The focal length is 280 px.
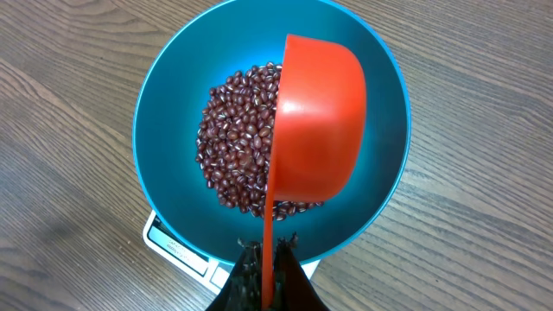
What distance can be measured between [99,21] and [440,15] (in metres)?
0.361

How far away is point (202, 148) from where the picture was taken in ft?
0.723

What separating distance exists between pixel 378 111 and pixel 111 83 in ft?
0.922

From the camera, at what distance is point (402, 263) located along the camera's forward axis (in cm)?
23.4

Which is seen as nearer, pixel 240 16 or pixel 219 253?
pixel 219 253

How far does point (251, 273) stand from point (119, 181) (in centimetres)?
27.0

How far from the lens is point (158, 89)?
189mm

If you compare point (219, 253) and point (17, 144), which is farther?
point (17, 144)

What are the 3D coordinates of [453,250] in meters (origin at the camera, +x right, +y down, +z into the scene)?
(0.147, 0.079, 0.228)

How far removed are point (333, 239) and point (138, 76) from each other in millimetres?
267

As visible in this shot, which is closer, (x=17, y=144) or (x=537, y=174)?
(x=537, y=174)

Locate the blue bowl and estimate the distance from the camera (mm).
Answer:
[174,122], 206 mm

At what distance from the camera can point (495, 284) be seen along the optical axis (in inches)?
8.66

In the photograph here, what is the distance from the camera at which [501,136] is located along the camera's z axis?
23.3 cm

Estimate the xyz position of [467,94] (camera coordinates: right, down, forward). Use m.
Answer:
(0.168, -0.052, 0.242)

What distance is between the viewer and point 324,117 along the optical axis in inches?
3.87

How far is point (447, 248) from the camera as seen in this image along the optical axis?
22.9cm

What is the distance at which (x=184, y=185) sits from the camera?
203 mm

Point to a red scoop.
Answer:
(315,139)
